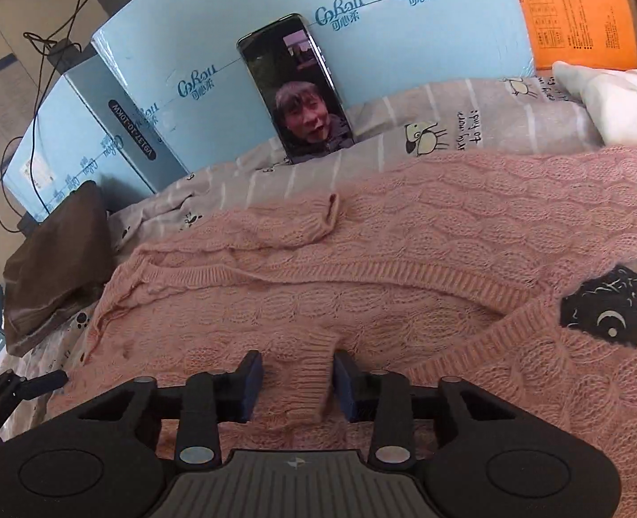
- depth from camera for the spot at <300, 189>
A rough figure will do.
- Around 12 inches
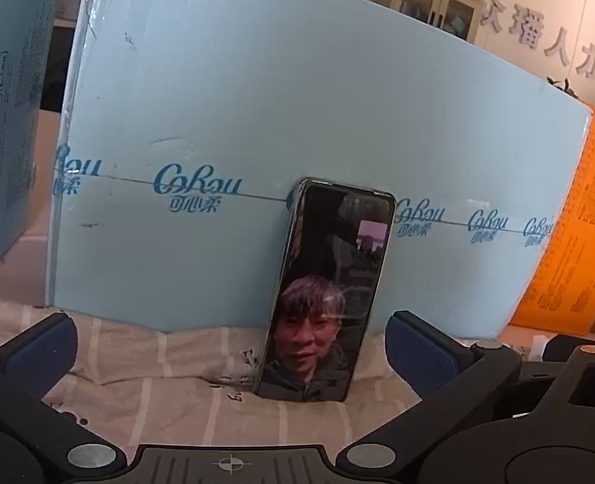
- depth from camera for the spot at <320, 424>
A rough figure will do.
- Around 12 inches
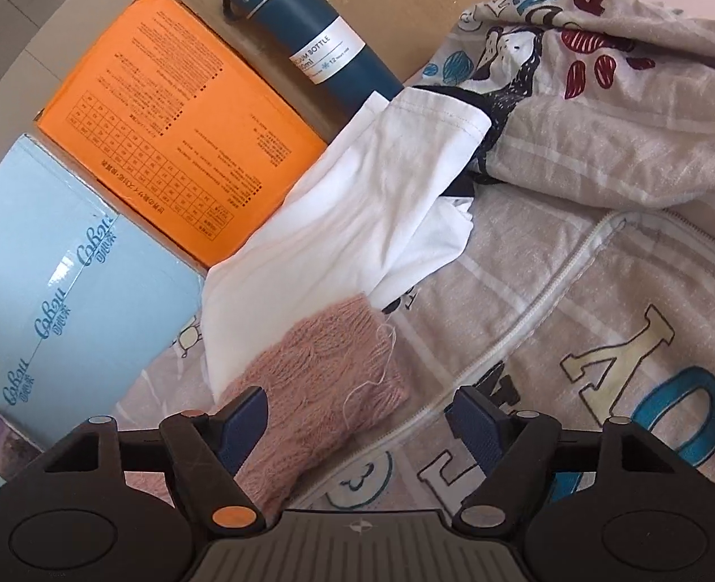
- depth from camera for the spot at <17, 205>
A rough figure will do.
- Around 12 inches
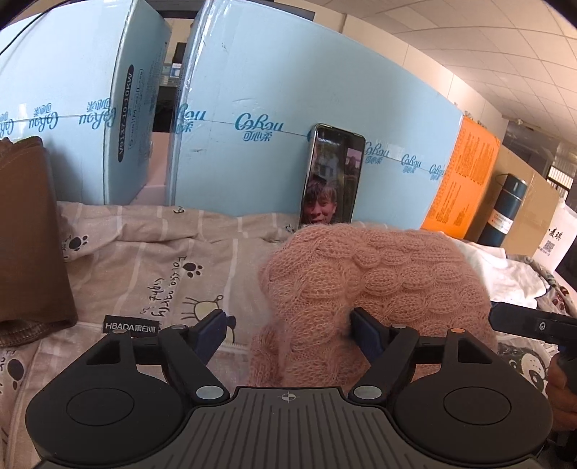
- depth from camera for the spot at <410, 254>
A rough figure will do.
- Around 6 inches
